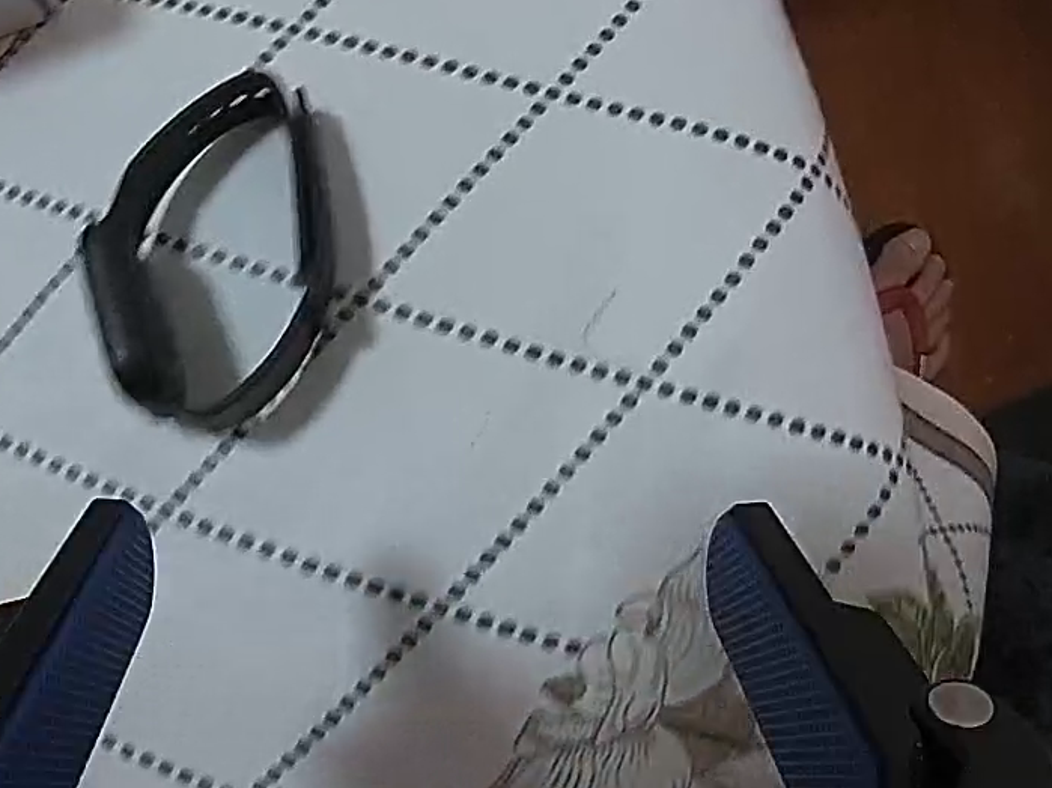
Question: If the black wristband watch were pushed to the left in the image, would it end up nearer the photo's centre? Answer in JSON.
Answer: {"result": "no"}

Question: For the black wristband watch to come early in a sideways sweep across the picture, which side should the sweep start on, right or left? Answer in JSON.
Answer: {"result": "left"}

